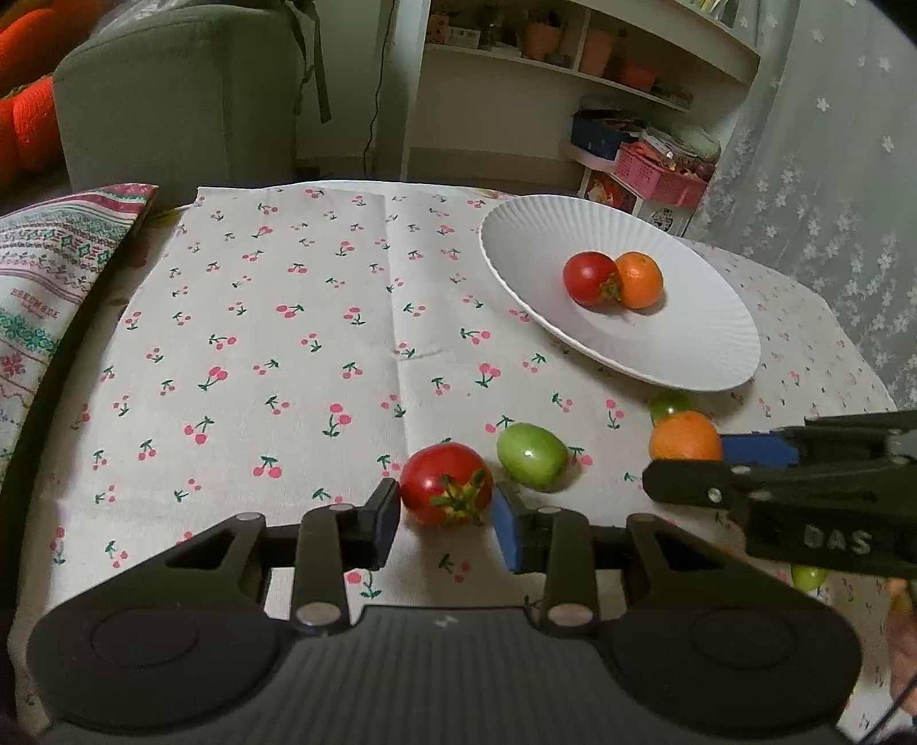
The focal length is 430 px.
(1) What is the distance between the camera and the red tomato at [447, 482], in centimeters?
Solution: Roughly 14.6 cm
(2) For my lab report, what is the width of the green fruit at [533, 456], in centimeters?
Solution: Roughly 3.3 cm
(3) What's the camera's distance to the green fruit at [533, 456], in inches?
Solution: Roughly 7.1 in
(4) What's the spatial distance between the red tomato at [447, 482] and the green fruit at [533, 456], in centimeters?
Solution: Roughly 5.1 cm
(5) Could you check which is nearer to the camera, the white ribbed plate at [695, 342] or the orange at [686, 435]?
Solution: The orange
